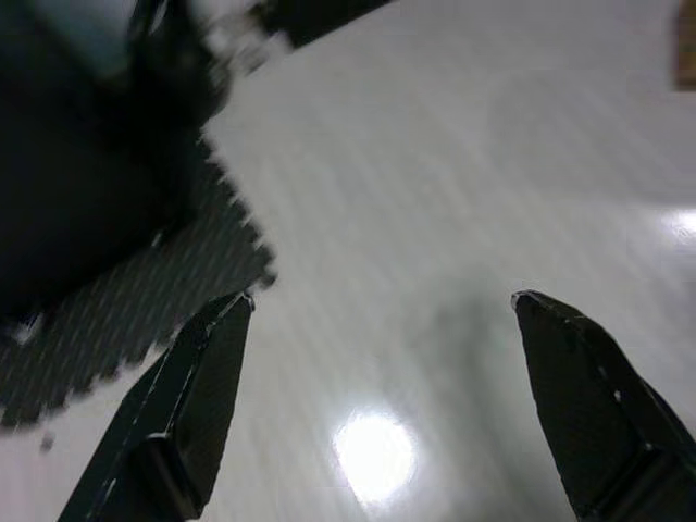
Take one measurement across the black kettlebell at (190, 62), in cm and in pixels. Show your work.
Actual span ≈ 19.1 cm
Edges: (131, 62), (227, 62)
Span in the image = 227 − 131 = 96 px
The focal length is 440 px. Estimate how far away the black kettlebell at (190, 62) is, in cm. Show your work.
Depth = focal length × actual span ÷ span in the image = 440 × 19.1 ÷ 96 = 87.5 cm
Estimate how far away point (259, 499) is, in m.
0.68
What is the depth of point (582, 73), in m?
0.84
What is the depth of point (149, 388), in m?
0.07
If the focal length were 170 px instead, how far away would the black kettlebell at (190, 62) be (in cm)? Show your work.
Depth = focal length × actual span ÷ span in the image = 170 × 19.1 ÷ 96 = 33.8 cm
